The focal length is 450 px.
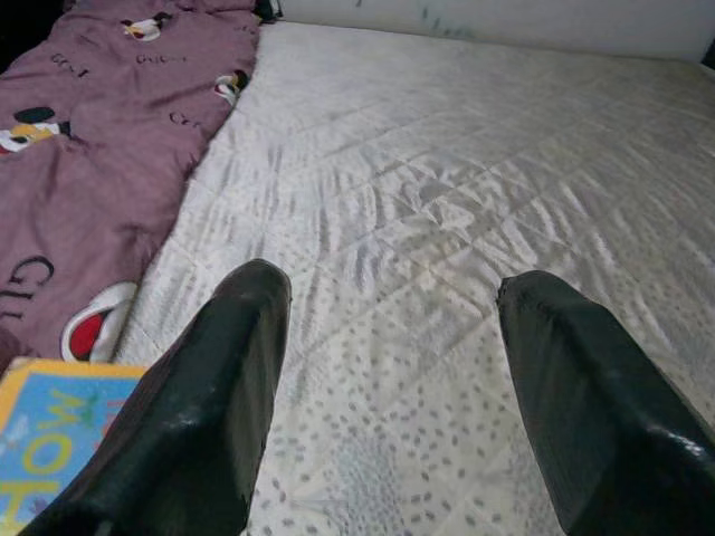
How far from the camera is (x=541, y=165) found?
797mm

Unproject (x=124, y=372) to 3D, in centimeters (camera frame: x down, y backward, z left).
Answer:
(9.7, -40.2, 20.8)

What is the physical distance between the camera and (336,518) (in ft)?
1.144

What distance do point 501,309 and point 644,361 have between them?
4.3 centimetres

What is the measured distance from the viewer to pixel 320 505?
1.164 feet

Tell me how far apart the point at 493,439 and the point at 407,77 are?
2.826ft

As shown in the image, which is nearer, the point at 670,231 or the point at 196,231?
the point at 196,231

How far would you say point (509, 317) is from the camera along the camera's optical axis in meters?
0.099

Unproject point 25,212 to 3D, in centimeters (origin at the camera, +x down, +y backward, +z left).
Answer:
(-6.1, -54.0, 39.7)

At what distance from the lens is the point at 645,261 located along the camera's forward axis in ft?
2.052

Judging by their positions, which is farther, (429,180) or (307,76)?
(307,76)

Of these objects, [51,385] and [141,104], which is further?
[141,104]

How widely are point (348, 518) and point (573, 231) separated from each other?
507 mm

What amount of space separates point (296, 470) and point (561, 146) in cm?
76.5

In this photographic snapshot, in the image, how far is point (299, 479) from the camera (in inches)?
14.48

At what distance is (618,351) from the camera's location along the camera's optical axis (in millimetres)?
66

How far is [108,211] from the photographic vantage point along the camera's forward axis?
1.784ft
